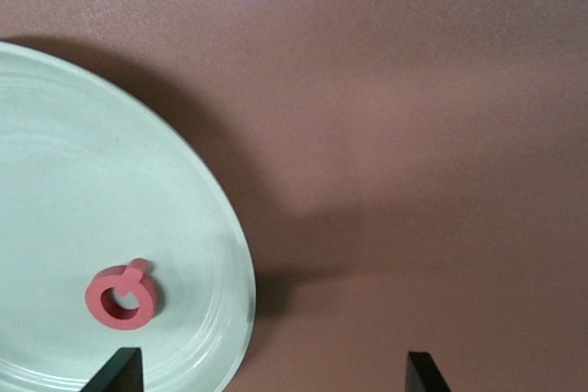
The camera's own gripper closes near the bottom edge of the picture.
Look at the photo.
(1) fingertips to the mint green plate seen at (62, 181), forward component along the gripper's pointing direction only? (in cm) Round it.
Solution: 4 cm or so.
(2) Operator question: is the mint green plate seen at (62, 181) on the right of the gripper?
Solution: no
